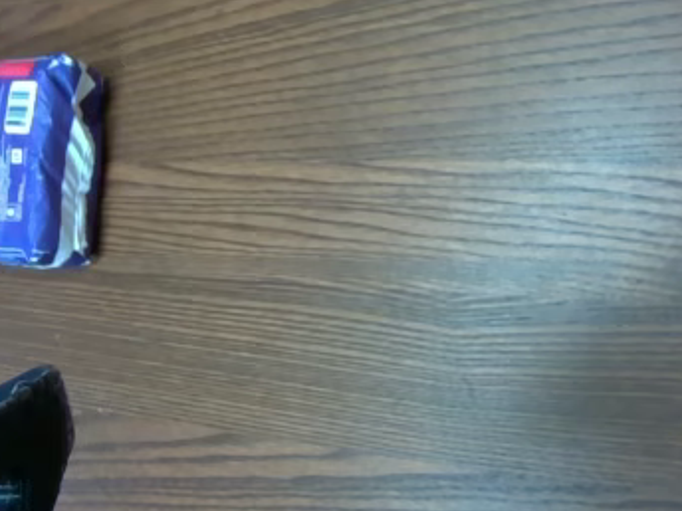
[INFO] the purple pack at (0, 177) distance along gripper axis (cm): 28.3
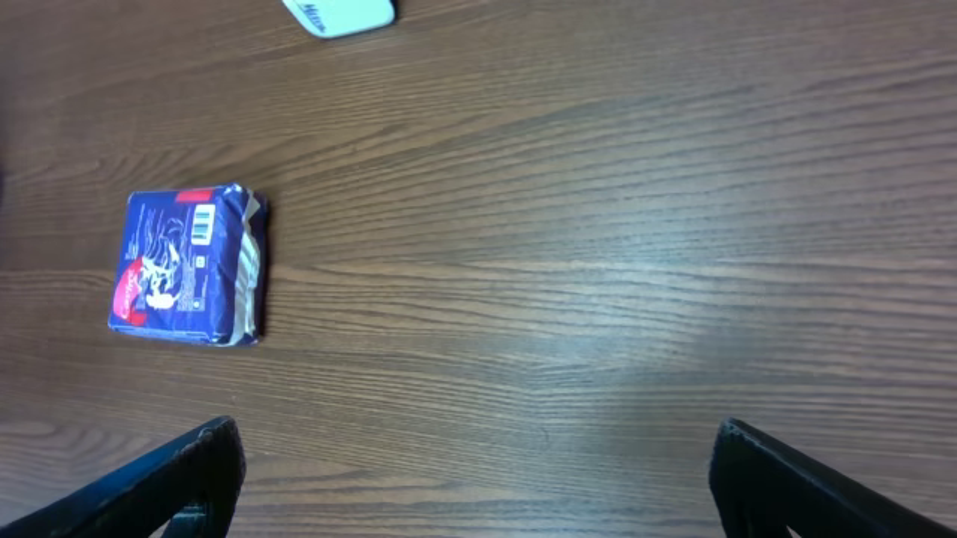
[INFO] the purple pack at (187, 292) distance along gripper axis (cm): 27.2
